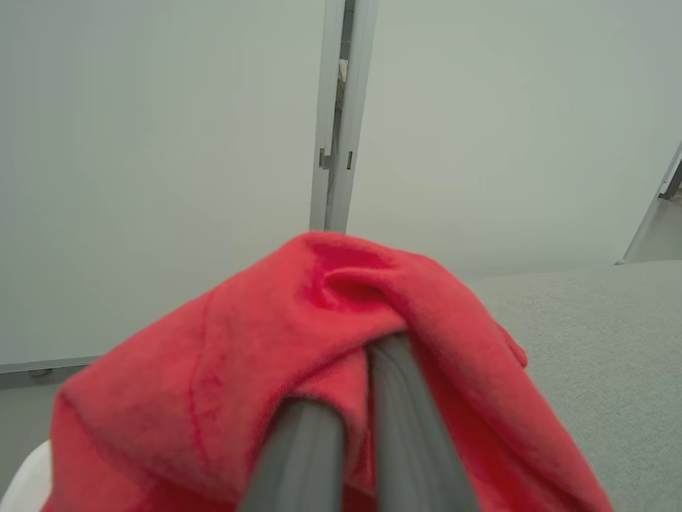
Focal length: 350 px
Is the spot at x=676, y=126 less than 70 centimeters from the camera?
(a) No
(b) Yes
a

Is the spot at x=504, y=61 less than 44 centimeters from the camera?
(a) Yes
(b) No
b

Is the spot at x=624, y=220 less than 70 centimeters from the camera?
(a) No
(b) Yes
a

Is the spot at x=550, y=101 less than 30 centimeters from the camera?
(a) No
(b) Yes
a

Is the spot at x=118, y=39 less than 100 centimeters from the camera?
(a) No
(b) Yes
b

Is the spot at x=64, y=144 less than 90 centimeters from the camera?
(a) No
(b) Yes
b

